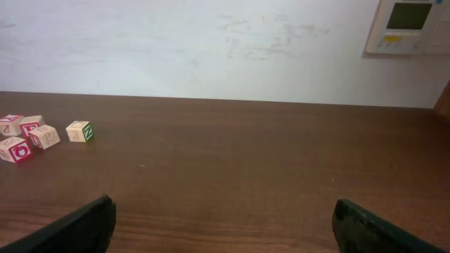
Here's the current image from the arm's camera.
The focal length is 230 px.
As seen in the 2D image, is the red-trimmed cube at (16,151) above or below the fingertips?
above
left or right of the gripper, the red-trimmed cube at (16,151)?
left
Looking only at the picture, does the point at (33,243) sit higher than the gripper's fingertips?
no
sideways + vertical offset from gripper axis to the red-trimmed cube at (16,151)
340 millimetres left, 121 millimetres down
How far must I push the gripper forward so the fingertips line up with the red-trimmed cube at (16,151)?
245 millimetres
